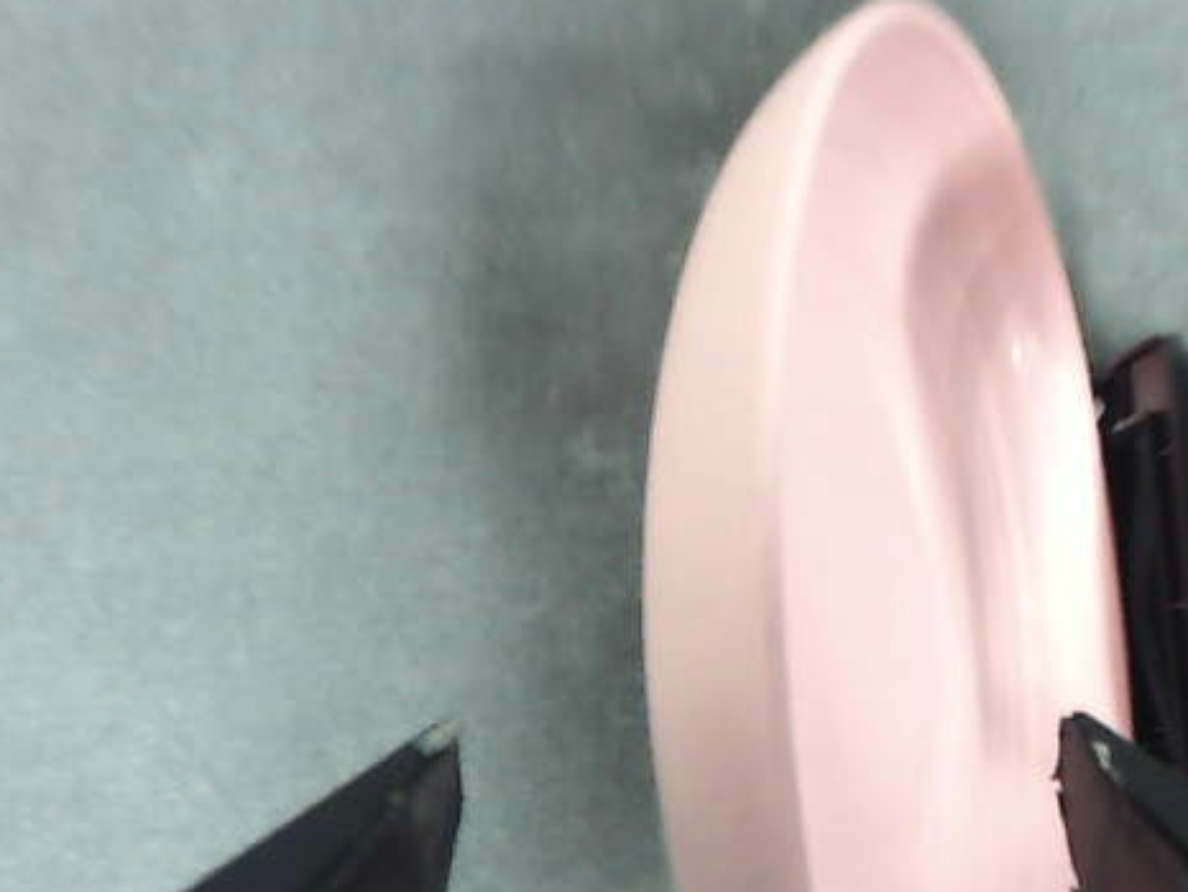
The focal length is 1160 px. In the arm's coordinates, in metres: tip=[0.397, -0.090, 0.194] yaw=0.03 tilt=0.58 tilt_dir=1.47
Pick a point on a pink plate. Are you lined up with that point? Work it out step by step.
Pink plate: at (880, 558)
Going straight down, the gripper lands at: (774, 755)
Offset right in the image ≈ 0.029 m
Offset up in the image ≈ 0.036 m
Image right, in the arm's axes = (cos(yaw), sin(yaw)) = (cos(0.03), sin(0.03)) = (1.000, 0.030)
Image up, in the arm's axes = (-sin(yaw), cos(yaw)) = (-0.030, 1.000)
Move = offset right · image right + offset up · image up = 0.029 · (1.000, 0.030) + 0.036 · (-0.030, 1.000) = (0.028, 0.037) m
Goal = tip + move = (0.397, -0.090) + (0.028, 0.037) = (0.425, -0.053) m
Distance to move = √(0.028² + 0.037²) = 0.046 m
Lined up (within 0.02 m)? 0.046 ≥ 0.02, so no
